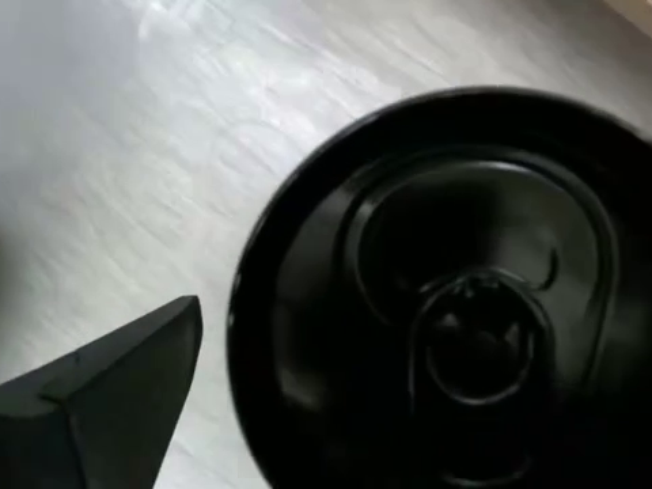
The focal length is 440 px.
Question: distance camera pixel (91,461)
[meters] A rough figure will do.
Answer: 0.06 m

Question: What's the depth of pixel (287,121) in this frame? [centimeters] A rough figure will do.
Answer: 21 cm

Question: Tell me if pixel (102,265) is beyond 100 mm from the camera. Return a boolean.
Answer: true

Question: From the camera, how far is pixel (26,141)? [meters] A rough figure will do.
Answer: 0.21 m

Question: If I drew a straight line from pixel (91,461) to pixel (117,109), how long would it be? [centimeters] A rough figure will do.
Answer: 19 cm

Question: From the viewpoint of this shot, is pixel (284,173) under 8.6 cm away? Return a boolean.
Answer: false

